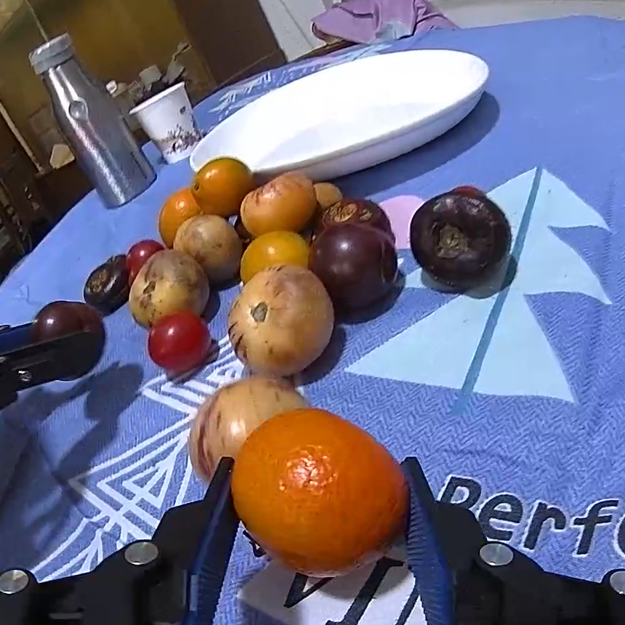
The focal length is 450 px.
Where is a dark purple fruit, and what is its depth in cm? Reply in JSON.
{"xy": [461, 235], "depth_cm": 17.3}
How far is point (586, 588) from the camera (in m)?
0.065
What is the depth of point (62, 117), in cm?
37.0
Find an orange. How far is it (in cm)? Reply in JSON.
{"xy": [320, 495], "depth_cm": 9.2}
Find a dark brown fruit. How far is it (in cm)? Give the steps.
Pixel: (352, 259)
Endpoints: (331, 226), (380, 298)
Span in the image = √((380 − 331)² + (298 − 226)²) = 87 px
Actual span ≈ 3.7 cm
Depth = focal length × actual span ÷ span in the image = 450 × 3.7 ÷ 87 = 19.1 cm
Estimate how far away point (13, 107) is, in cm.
146.0
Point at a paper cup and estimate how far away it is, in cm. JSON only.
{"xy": [166, 121], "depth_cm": 44.1}
